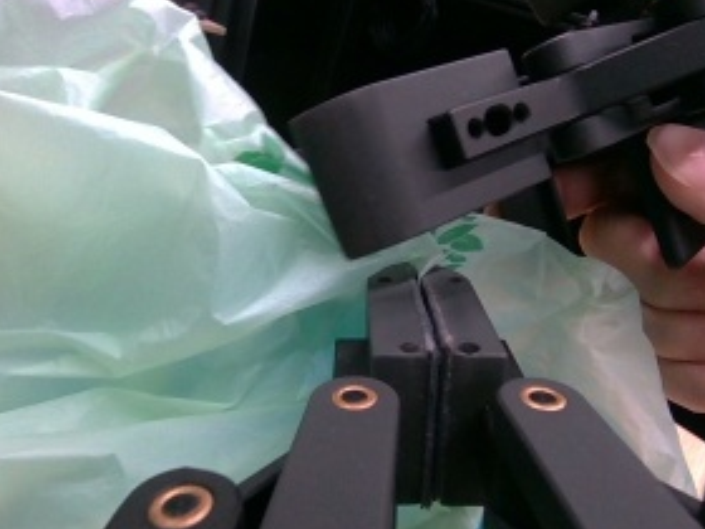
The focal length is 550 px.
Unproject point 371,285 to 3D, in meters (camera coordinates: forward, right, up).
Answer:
(0.110, 0.004, -0.004)

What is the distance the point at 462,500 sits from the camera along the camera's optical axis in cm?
8.3

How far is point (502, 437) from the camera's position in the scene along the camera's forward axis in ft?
0.233

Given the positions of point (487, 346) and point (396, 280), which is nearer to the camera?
point (487, 346)

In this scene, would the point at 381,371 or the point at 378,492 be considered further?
the point at 381,371

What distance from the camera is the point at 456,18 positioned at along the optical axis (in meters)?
1.453

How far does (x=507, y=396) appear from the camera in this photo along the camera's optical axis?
73 mm

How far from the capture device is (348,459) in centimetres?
6.1

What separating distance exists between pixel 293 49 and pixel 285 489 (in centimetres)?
157.9

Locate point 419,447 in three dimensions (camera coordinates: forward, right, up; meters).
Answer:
(0.082, 0.010, -0.028)

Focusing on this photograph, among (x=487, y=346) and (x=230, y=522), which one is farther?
(x=487, y=346)

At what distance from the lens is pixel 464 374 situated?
0.081 m

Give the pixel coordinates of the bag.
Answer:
(56, 220)

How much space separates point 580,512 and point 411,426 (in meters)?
0.032

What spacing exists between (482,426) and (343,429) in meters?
0.026

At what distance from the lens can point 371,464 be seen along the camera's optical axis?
60mm

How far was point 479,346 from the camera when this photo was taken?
0.272 ft
